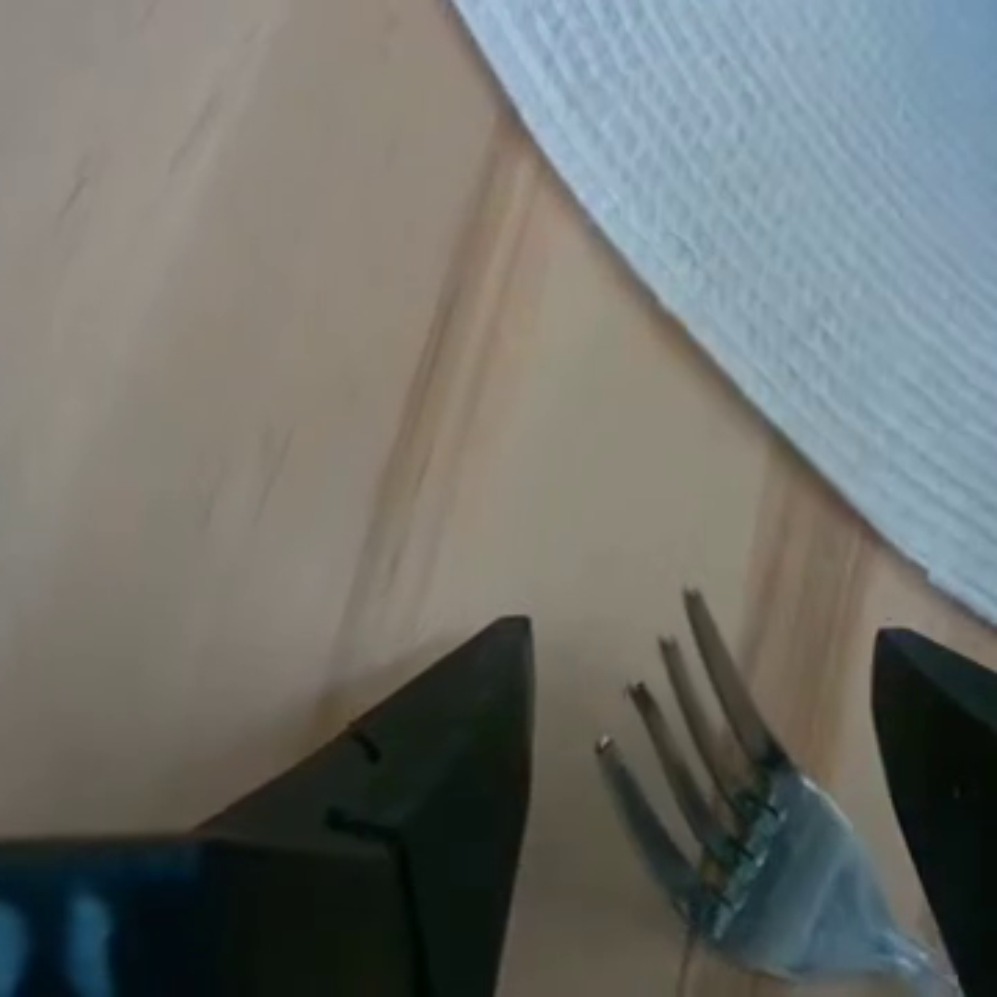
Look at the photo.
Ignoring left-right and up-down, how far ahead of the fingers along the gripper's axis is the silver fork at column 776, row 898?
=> 6 millimeters ahead.
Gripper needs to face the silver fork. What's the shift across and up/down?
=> Approximately 11 millimeters right and 41 millimeters down.
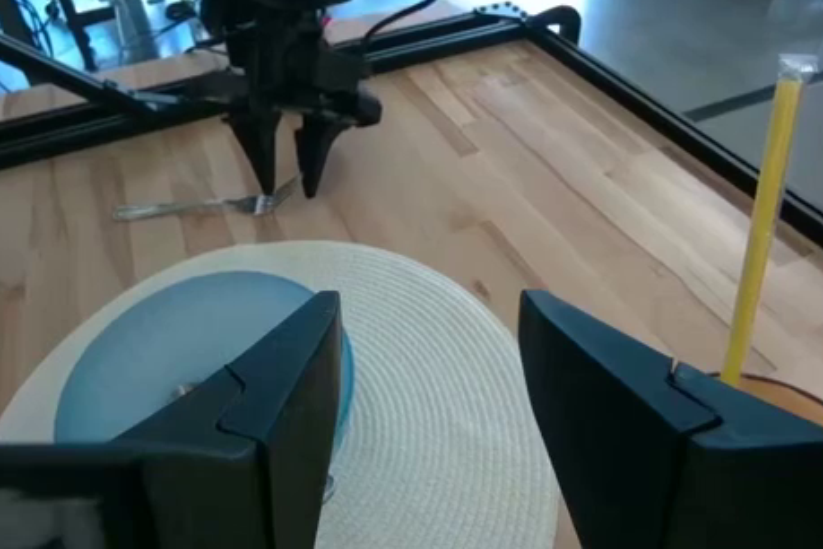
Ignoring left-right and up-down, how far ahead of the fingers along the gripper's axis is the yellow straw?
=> 90 millimeters ahead.
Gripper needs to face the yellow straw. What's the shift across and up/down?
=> Approximately 115 millimeters right and 30 millimeters up.
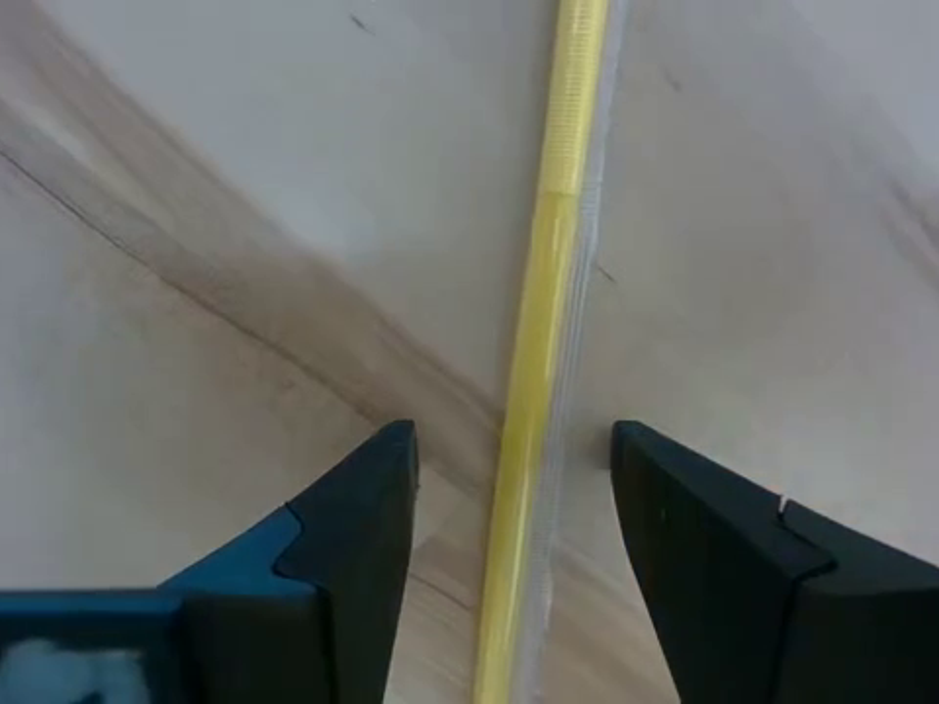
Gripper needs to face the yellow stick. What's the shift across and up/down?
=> Approximately 5 millimeters right and 55 millimeters up.
